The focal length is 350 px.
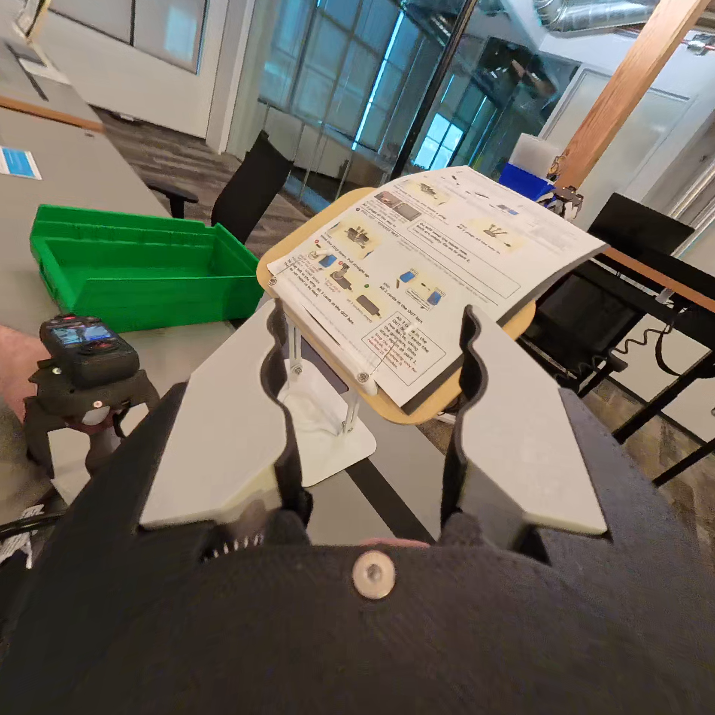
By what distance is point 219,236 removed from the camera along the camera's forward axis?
72.8 centimetres

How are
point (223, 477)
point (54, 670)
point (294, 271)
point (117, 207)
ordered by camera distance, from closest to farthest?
point (54, 670) < point (223, 477) < point (294, 271) < point (117, 207)

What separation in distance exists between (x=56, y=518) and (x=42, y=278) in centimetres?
45.0

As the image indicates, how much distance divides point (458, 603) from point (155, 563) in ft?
0.15

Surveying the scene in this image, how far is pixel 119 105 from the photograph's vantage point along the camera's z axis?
4047 millimetres

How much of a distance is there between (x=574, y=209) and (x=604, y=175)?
2.40m

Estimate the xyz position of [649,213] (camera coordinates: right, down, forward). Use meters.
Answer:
(1.125, -0.556, 1.244)

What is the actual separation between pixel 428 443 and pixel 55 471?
484 mm

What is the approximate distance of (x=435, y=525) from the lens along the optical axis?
48.3 cm

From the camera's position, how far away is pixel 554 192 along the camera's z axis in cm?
137.3

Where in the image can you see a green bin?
[138, 268]

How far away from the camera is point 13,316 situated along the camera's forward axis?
0.48 m

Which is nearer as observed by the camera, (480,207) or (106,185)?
(480,207)

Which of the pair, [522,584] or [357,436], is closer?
[522,584]

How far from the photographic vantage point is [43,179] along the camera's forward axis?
3.394 ft

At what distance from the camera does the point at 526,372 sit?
94 millimetres

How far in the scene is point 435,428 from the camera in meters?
1.95

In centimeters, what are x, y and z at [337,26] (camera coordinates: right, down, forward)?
(-25.0, -458.7, 453.4)
